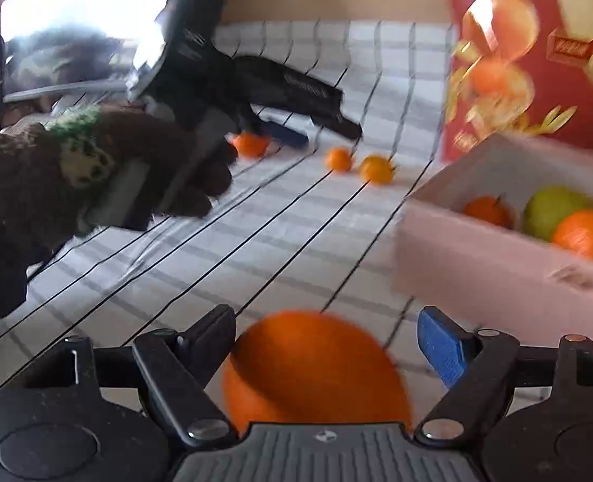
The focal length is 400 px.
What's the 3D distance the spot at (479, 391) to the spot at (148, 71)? It comes to 24.1 cm.
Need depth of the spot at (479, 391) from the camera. That's 6.6 cm.
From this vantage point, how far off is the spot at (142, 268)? I'd estimate 29.8 cm.
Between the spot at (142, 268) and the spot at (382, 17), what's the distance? Looks like 41.3 cm.
